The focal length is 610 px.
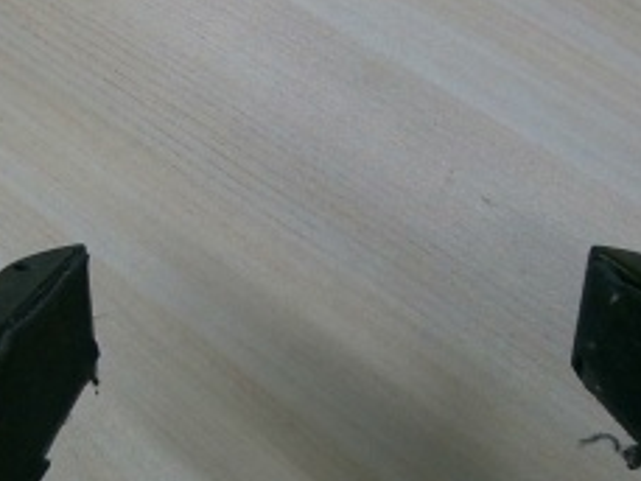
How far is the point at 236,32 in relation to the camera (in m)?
0.160

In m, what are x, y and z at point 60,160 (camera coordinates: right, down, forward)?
(-0.067, -0.021, 0.152)

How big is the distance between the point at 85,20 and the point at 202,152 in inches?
2.08

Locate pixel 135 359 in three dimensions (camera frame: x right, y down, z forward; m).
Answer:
(-0.043, 0.028, 0.139)

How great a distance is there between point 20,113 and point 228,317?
0.079m

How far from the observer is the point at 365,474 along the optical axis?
0.131 meters

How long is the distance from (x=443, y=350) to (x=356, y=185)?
0.043 m

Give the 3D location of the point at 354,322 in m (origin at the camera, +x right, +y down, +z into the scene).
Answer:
(0.007, 0.019, 0.140)

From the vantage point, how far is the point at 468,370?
0.447 feet

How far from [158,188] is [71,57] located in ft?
0.153

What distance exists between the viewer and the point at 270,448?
0.437 ft

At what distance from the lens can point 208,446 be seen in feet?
0.439

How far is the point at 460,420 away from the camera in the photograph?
134 mm

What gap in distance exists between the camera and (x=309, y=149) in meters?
0.151

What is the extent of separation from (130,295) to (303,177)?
0.166ft

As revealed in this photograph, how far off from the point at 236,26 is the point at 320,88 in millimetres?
29

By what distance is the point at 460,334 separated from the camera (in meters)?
0.138

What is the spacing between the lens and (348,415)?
135 mm
